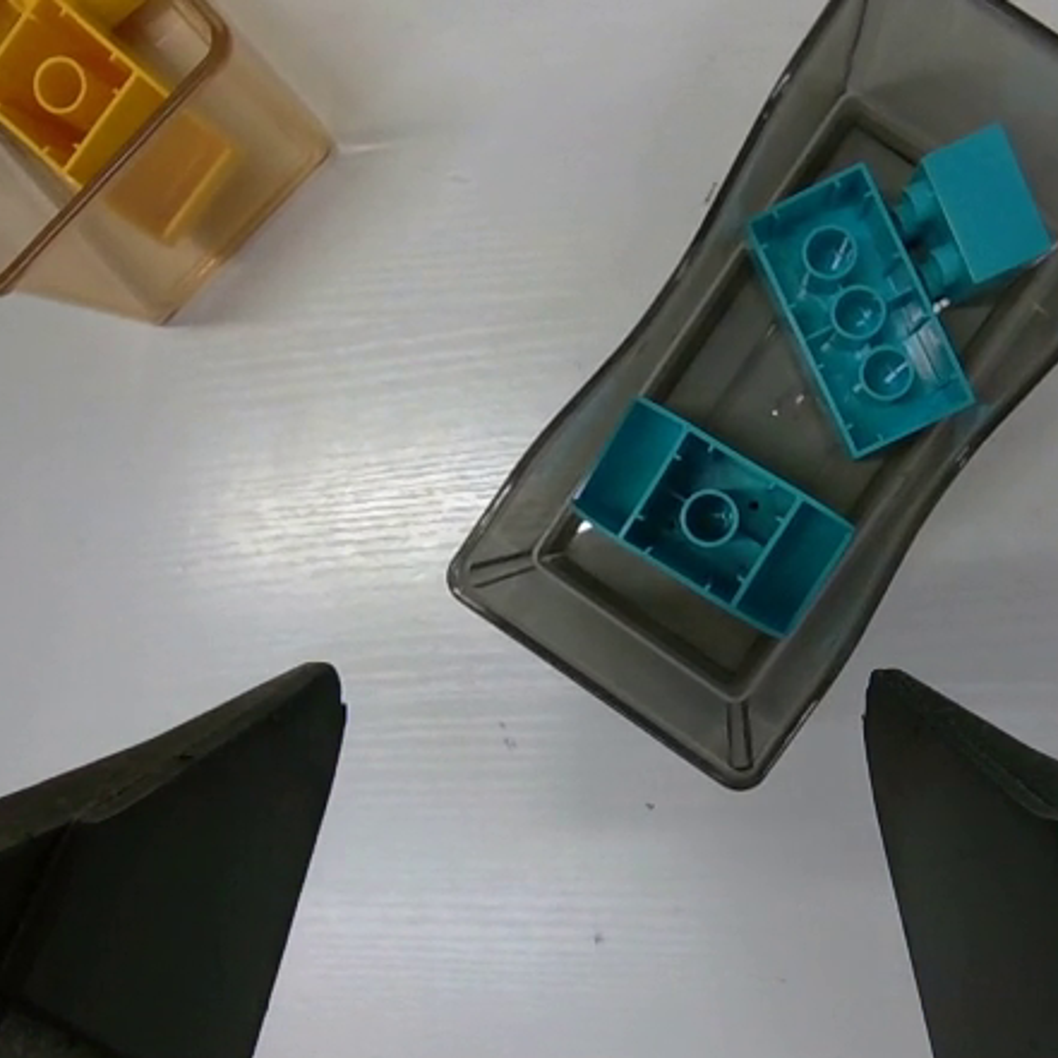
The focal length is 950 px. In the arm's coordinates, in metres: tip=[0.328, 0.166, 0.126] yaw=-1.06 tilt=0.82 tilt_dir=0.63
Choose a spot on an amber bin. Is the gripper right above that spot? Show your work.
Amber bin: at (3, 217)
Spot straight below the gripper: (669, 615)
Offset right in the image ≈ -0.163 m
Offset up in the image ≈ 0.103 m
Image right, in the arm's axes = (cos(yaw), sin(yaw)) = (cos(-1.06), sin(-1.06)) = (0.489, -0.872)
Image up, in the arm's axes = (-sin(yaw), cos(yaw)) = (0.872, 0.489)
Move = offset right × image right + offset up × image up = -0.163 × (0.489, -0.872) + 0.103 × (0.872, 0.489) = (0.010, 0.193) m
New position = tip + move = (0.328, 0.166) + (0.010, 0.193) = (0.338, 0.359) m
Distance to move = √(0.010² + 0.193²) = 0.193 m
Lined up (within 0.02 m)? 0.193 ≥ 0.02, so no
